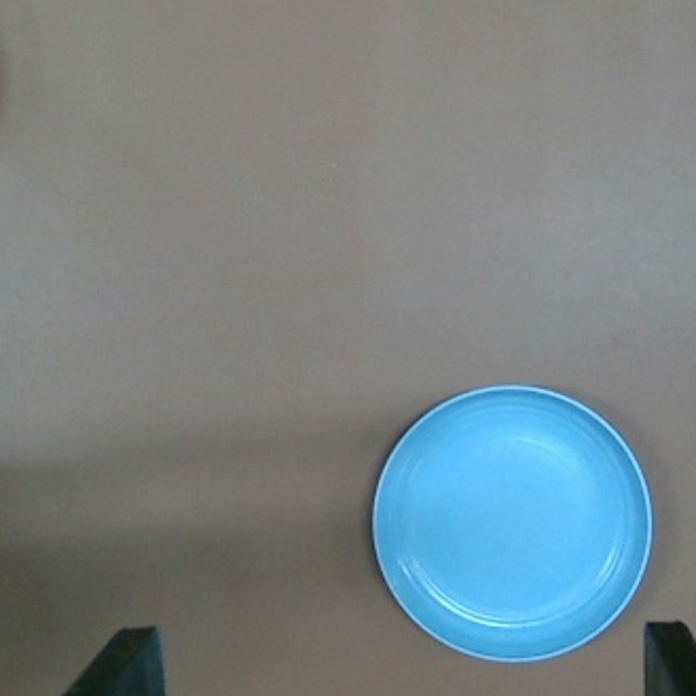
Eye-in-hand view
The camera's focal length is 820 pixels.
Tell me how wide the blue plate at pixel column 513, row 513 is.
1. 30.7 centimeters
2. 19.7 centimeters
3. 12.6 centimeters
2. 19.7 centimeters
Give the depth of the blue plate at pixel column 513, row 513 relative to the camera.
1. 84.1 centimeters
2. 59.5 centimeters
2. 59.5 centimeters
